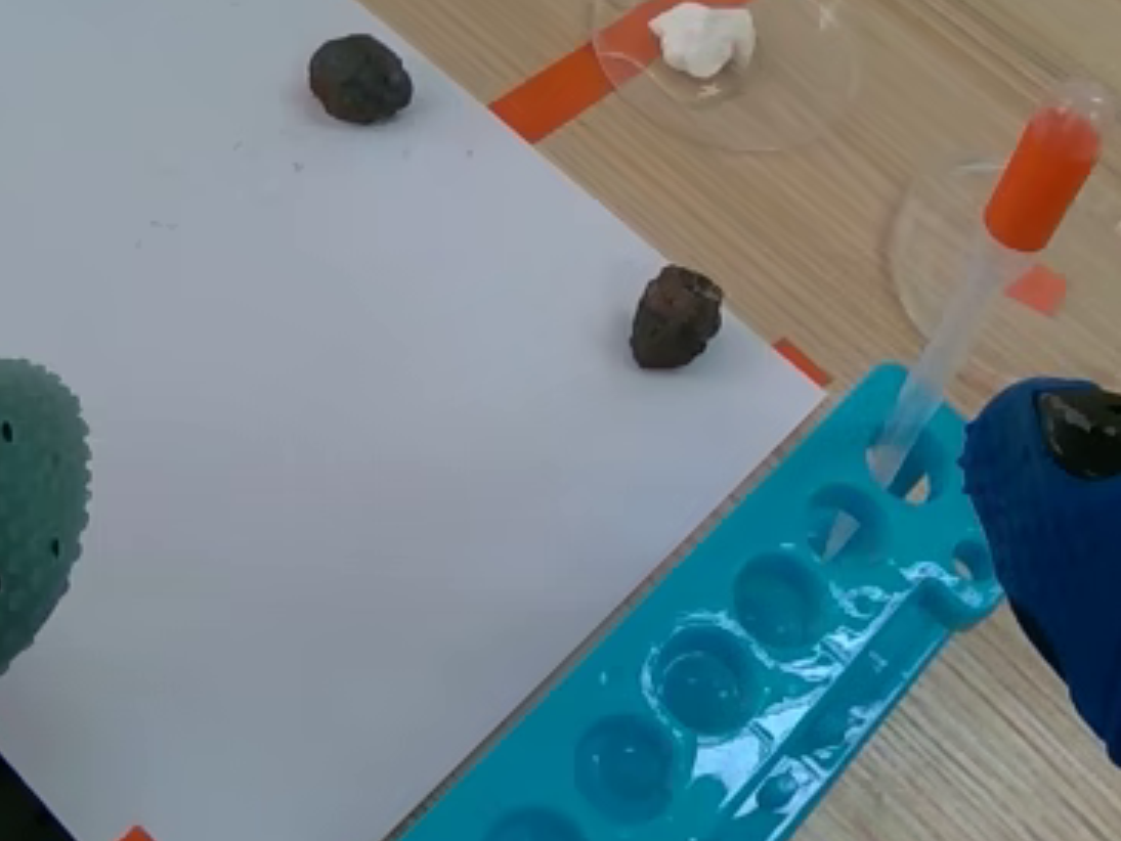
Prompt: width of the dark mineral at (674, 326) (millimetres)? Use a full sentence.
Response: The dark mineral at (674, 326) is approximately 22mm in width.

Prompt: what's the real distance the dark mineral at (674, 326) to the white paper at (13, 121)
[millimetres] Use a full sentence.
Response: Taking depth into account, the dark mineral at (674, 326) and the white paper at (13, 121) are 199mm apart.

